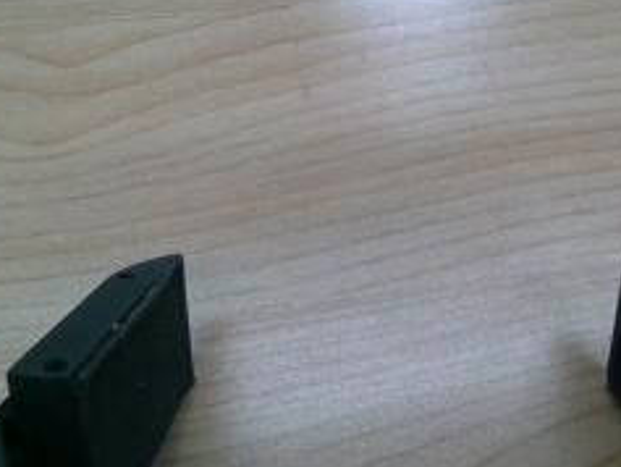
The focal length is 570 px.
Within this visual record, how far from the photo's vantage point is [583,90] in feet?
0.440

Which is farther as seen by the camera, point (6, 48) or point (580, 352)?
point (6, 48)

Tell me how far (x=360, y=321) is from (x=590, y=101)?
80 mm

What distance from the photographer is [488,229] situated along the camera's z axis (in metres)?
0.115

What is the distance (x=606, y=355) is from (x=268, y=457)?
2.51 inches

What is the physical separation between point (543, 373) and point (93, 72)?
4.91 inches

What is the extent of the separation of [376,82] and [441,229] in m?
0.044

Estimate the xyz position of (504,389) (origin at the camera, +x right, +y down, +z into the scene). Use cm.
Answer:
(3.5, 2.8, 9.8)

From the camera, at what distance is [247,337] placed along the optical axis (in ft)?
0.349

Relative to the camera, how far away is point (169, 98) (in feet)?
0.457

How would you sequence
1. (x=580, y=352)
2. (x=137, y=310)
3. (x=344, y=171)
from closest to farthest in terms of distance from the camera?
(x=137, y=310) < (x=580, y=352) < (x=344, y=171)

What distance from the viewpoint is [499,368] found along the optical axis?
0.329 ft

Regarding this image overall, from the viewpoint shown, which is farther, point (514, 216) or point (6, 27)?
point (6, 27)

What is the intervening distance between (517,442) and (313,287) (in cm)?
4.6

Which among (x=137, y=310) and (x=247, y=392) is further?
(x=247, y=392)

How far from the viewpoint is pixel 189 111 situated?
13.7 centimetres

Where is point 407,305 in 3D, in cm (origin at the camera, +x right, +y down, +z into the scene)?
(1.9, 1.4, 10.8)

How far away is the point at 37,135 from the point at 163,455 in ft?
0.265

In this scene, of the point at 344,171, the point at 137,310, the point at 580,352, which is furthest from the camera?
the point at 344,171

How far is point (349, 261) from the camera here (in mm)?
114

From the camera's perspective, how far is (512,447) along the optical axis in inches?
3.66

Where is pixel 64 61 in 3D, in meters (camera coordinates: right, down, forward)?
(-0.061, -0.043, 0.148)

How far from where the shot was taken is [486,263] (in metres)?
0.111
